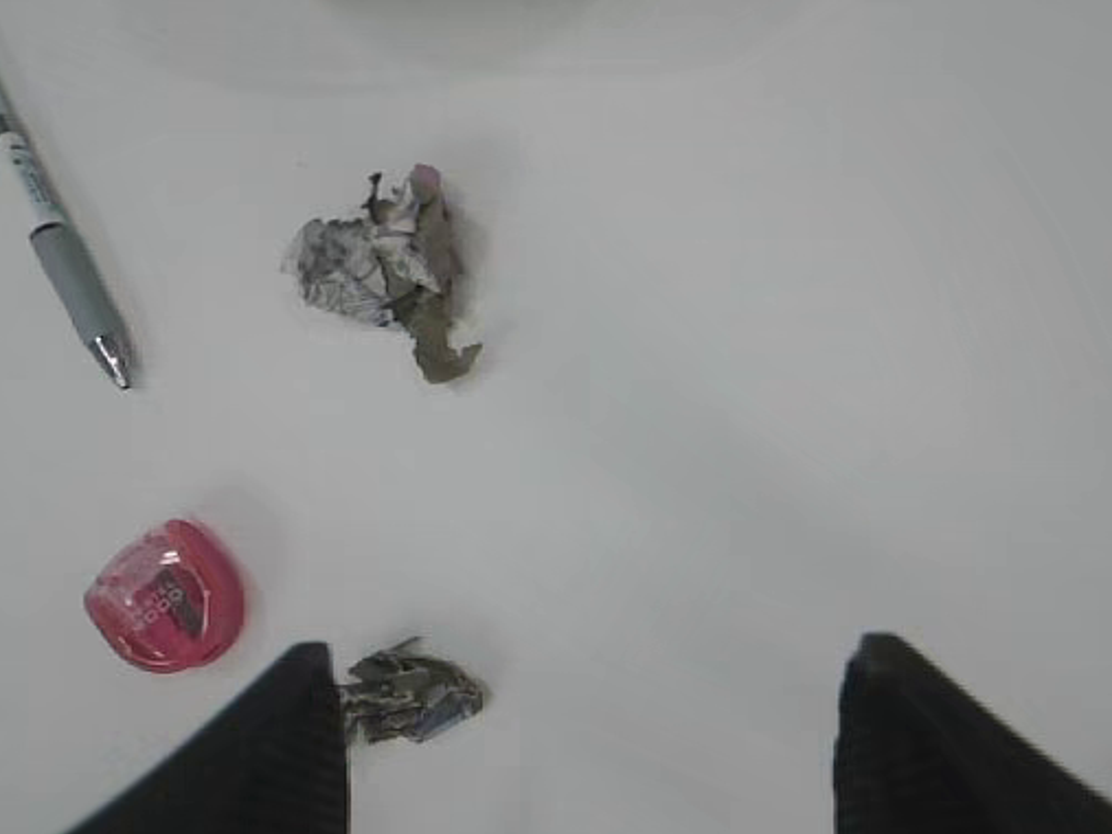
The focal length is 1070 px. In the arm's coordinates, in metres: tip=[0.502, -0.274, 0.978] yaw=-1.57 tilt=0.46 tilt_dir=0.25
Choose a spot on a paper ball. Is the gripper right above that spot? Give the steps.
Paper ball: at (409, 694)
Where the gripper would land: (654, 545)
Offset right in the image ≈ -0.068 m
Offset up in the image ≈ -0.040 m
Image right, in the arm's axes = (cos(yaw), sin(yaw)) = (cos(-1.57), sin(-1.57)) = (0.001, -1.000)
Image up, in the arm's axes = (-sin(yaw), cos(yaw)) = (1.000, 0.001)
Move = offset right × image right + offset up × image up = -0.068 × (0.001, -1.000) + (-0.040) × (1.000, 0.001) = (-0.040, 0.068) m
Goal = tip + move = (0.502, -0.274) + (-0.040, 0.068) = (0.462, -0.206) m
Distance to move = √((-0.040)² + 0.068²) = 0.079 m
Lined up (within 0.02 m)? 0.079 ≥ 0.02, so no
